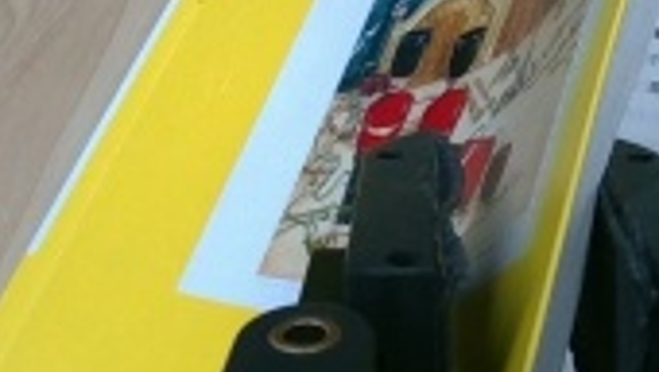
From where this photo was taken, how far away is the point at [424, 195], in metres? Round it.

~0.10 metres.

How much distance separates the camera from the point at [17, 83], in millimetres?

~225 millimetres.

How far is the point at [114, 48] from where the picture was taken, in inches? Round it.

~9 inches.

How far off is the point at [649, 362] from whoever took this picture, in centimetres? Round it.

~7 centimetres.

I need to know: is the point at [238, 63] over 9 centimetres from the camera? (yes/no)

Yes.

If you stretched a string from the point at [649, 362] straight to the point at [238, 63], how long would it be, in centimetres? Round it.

~13 centimetres.

